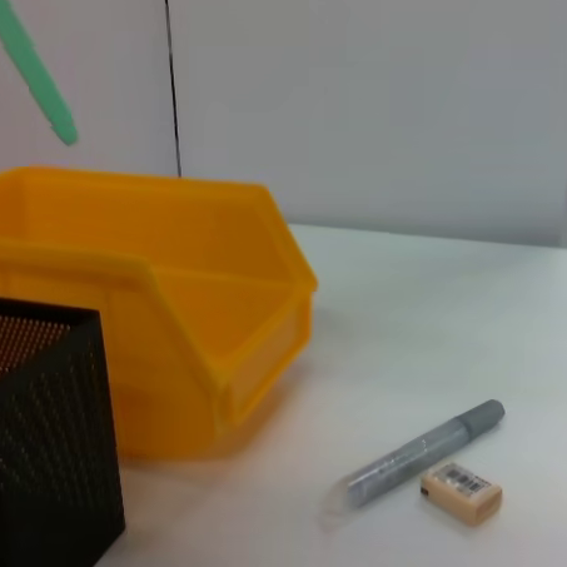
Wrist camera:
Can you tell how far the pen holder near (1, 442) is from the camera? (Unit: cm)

around 27.3cm

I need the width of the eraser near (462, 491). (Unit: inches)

around 0.9in

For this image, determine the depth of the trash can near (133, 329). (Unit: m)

around 0.373m

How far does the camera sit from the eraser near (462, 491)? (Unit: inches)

around 14.3in

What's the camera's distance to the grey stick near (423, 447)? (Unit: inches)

around 15.7in

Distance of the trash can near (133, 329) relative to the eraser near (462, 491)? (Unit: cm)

around 17.6cm

